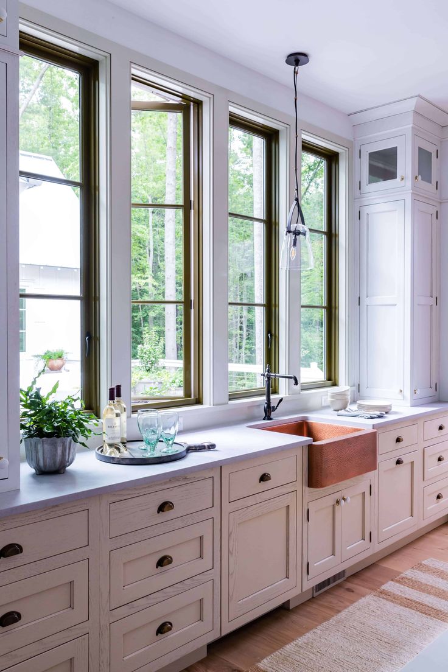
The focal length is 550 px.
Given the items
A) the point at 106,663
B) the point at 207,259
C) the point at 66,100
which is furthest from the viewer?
the point at 207,259

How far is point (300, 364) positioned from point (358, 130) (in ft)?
5.74

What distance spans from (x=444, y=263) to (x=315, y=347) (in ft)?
3.81

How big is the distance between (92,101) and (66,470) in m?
1.64

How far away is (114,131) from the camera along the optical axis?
2.47 m

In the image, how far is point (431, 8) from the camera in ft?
8.27

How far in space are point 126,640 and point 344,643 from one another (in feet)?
3.28

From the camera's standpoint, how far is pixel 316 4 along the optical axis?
2.48m

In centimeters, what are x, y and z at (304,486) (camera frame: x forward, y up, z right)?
(260, -71, 38)

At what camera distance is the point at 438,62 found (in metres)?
3.08

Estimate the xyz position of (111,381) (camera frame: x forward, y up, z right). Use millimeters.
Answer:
(2473, -207, -509)

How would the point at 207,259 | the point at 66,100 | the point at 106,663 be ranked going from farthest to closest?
the point at 207,259, the point at 66,100, the point at 106,663

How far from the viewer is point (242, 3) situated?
2.47 m

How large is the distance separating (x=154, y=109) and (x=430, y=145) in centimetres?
209

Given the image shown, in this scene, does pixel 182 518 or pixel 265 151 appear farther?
pixel 265 151

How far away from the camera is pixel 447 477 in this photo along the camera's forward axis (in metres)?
3.76

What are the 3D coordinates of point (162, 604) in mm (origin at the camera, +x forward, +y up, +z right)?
(1971, -965, -222)

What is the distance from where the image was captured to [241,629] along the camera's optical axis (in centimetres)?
245

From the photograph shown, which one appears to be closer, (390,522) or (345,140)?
(390,522)

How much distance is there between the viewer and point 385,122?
3.77 metres

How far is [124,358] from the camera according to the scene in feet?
8.27

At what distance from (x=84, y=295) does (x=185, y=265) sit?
2.15ft

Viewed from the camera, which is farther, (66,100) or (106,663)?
(66,100)
